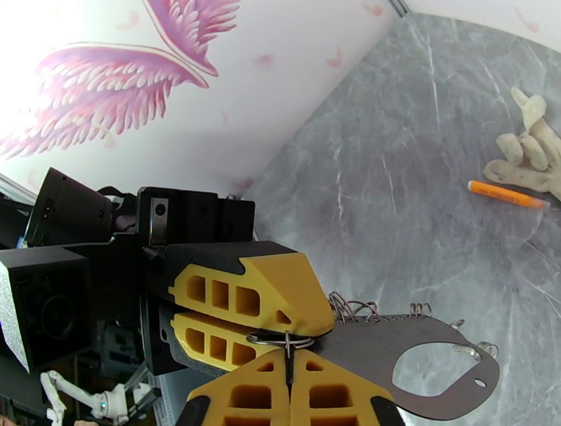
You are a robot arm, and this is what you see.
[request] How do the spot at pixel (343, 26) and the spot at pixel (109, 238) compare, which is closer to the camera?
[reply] the spot at pixel (109, 238)
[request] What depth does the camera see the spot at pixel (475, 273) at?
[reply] 312 mm
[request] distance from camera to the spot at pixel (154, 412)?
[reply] 641 mm
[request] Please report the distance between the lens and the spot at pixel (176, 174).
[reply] 713 mm
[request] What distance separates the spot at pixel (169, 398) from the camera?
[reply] 615 mm
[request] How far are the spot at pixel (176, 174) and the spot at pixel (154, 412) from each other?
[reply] 693 mm
